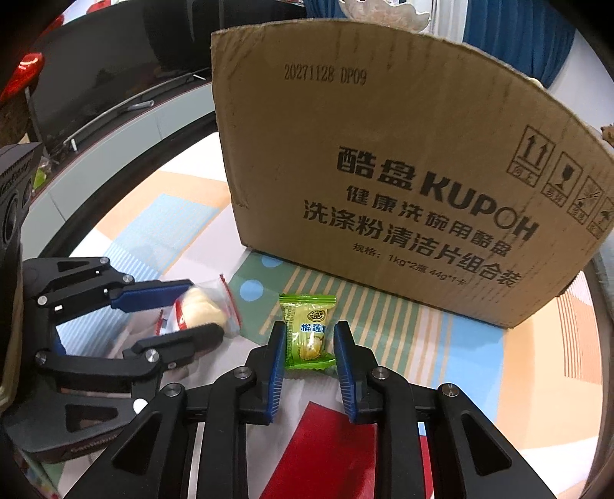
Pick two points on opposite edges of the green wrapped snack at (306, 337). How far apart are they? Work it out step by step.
Actual size ≈ 4.1 cm
Edges: (306, 369), (307, 294)
Apparent size = √((307 - 306)² + (369 - 294)²) = 75 px
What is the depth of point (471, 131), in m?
0.062
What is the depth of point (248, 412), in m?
0.065
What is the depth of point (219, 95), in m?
0.086
